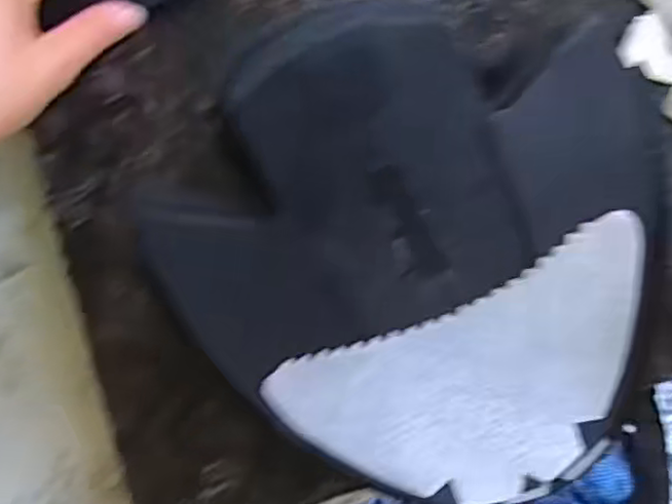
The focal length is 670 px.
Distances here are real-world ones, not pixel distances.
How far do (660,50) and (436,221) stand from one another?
15.9 centimetres

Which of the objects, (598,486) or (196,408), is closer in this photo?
(196,408)

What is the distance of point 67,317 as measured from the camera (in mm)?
364

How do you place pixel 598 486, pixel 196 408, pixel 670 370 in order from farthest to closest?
1. pixel 598 486
2. pixel 196 408
3. pixel 670 370

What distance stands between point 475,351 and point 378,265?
5.0 centimetres

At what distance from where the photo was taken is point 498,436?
24.0 centimetres

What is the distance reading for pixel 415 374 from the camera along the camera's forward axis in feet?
0.82

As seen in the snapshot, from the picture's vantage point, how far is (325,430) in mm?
253

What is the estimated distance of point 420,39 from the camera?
251 mm

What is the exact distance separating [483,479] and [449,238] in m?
0.09

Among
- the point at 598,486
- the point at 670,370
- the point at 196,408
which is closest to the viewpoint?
the point at 670,370

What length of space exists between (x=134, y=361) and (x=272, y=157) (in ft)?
0.46

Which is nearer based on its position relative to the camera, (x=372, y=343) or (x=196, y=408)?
(x=372, y=343)

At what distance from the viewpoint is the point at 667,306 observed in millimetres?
297

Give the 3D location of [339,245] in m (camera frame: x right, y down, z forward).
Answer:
(0.003, -0.002, 0.260)

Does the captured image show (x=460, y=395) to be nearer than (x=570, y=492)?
Yes

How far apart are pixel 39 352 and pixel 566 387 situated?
10.85 inches

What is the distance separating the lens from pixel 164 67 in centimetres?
36.9

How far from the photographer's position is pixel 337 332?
0.26 meters

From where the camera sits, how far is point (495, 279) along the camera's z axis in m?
0.25

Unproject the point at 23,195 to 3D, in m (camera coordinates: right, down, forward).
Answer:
(-0.163, -0.029, 0.388)

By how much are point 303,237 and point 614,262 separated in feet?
0.39

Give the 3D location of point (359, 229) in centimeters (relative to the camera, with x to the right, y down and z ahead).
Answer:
(1.0, -0.8, 26.0)
